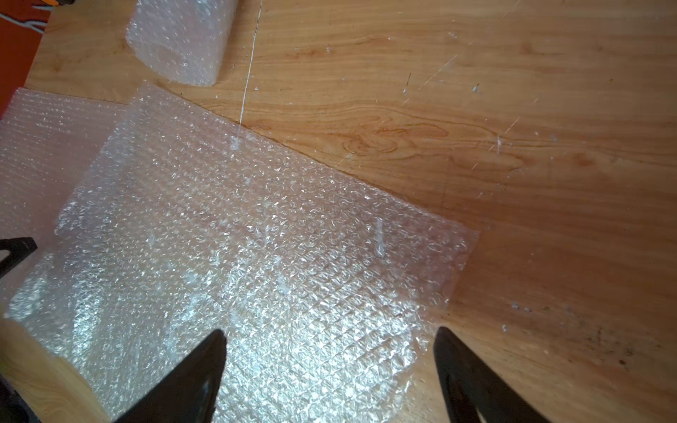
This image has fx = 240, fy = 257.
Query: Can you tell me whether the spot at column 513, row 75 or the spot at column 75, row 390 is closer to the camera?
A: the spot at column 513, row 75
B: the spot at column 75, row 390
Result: A
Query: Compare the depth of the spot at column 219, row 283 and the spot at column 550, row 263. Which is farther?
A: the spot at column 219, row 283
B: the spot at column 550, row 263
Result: A
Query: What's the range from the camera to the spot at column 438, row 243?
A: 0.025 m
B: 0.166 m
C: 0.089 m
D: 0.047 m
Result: B
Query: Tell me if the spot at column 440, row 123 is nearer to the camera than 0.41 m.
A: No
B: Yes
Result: B
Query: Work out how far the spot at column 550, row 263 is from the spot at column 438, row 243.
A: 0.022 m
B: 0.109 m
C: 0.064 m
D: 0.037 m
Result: C
